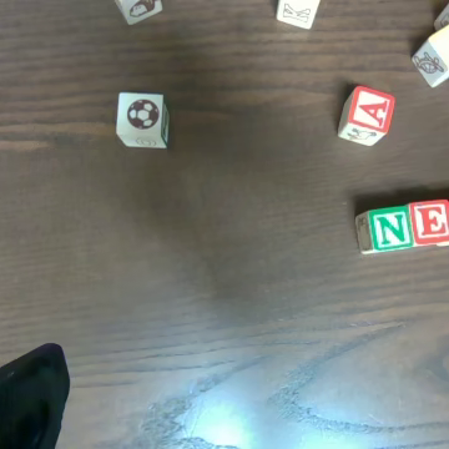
jaws-to-cube @ (141, 125) translation (cm; count right and up and forward as positive): (-8.0, 1.2, 20.7)
